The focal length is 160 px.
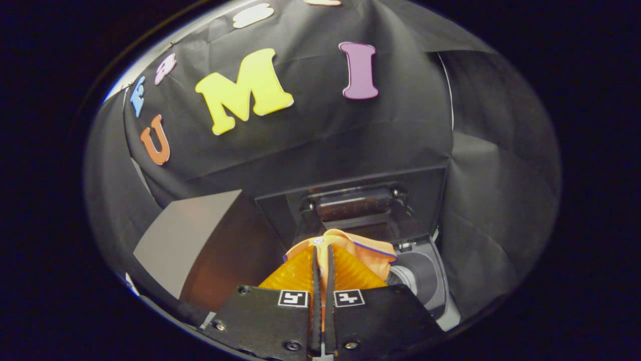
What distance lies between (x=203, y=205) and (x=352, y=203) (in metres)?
0.347

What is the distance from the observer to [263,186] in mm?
716

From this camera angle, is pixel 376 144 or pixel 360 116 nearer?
pixel 360 116

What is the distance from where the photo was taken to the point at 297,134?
23.20 inches

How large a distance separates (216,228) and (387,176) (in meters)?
0.316

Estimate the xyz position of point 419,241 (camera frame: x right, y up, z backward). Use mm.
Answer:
(234, -166, -322)

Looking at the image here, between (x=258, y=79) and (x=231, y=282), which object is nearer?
(x=231, y=282)

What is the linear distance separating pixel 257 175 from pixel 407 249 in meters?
0.655

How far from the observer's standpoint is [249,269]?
0.876 feet

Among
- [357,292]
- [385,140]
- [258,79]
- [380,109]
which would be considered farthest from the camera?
[385,140]

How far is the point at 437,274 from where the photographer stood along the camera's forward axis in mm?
232

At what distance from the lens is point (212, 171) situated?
63.6cm

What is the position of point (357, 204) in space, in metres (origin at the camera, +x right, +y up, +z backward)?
(0.055, -0.042, -0.272)

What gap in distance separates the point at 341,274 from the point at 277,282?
0.141ft

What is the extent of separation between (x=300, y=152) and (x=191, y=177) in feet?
2.061

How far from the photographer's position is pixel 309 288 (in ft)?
0.247

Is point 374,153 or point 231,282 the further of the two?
point 374,153

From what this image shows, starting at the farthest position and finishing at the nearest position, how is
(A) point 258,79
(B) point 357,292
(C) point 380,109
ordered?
1. (C) point 380,109
2. (A) point 258,79
3. (B) point 357,292

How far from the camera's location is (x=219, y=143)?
560 mm

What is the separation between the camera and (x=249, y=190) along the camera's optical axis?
721 millimetres

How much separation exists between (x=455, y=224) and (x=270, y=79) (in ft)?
3.441

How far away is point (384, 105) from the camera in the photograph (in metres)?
0.546

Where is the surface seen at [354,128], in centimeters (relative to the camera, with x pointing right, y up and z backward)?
(11.6, 24.7, -60.2)
